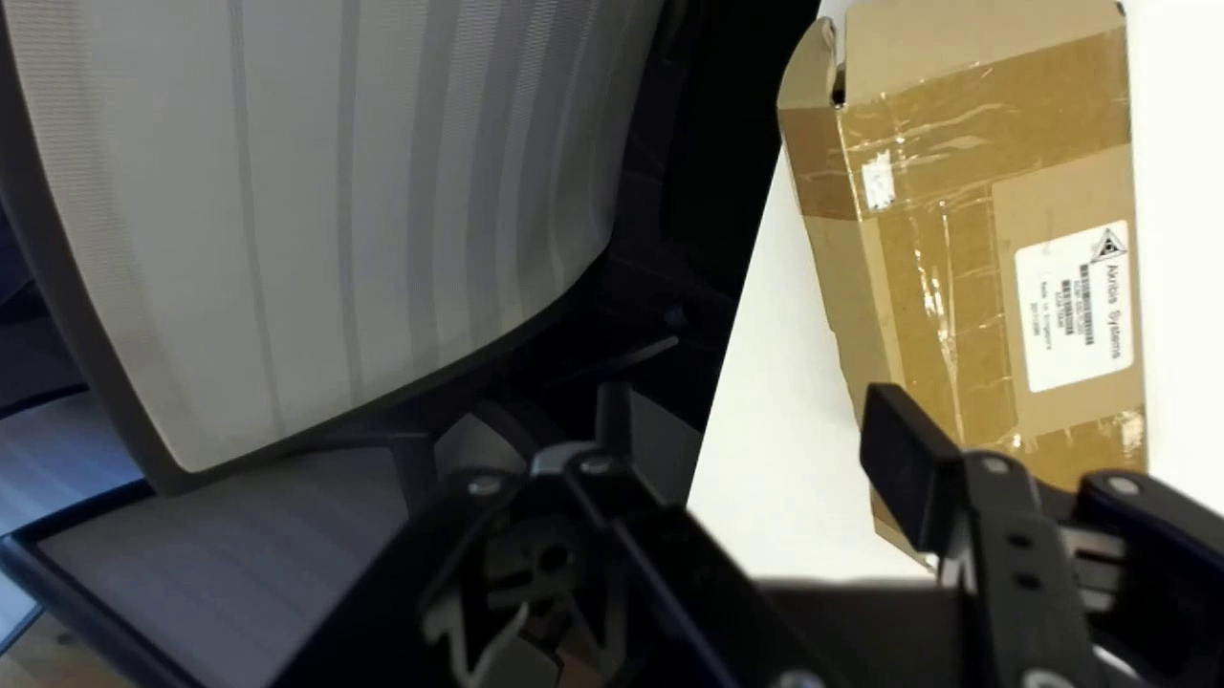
how wide the white label at 1073,270 is?
~2.0 inches

The cardboard box at 958,137 from the white label at 1073,270, distance?
~3.5 inches

